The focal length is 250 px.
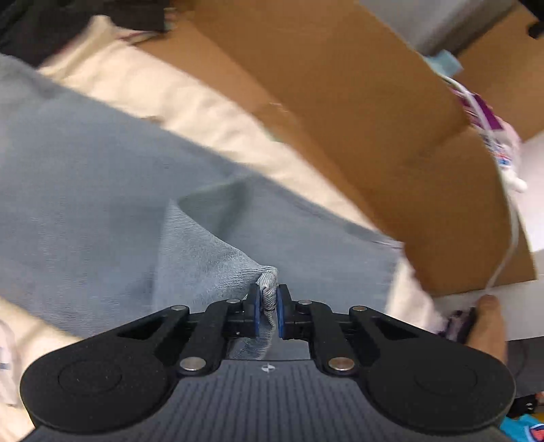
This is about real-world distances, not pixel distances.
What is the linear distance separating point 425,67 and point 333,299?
0.955ft

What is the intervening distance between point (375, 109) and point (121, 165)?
0.31 metres

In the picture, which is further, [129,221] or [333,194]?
[333,194]

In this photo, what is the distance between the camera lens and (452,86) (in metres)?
0.19

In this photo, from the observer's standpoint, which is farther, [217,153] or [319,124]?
[319,124]

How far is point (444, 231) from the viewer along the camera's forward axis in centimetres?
29.6

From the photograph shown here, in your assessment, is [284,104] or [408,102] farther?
[284,104]

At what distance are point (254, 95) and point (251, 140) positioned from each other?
0.12 metres

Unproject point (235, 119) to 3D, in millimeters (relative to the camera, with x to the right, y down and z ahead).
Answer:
(-45, -145, 312)

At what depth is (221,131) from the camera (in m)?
0.30

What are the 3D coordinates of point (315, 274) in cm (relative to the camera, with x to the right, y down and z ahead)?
(5.2, 5.1, 28.0)

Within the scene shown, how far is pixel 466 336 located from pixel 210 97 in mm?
498

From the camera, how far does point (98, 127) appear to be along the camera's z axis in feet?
0.75

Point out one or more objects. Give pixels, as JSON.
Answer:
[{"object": "white cable", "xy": [515, 233]}]

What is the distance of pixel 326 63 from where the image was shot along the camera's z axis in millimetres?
287

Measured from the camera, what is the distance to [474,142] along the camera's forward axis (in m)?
0.20

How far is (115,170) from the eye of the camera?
22.6 centimetres

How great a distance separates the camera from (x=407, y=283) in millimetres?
318
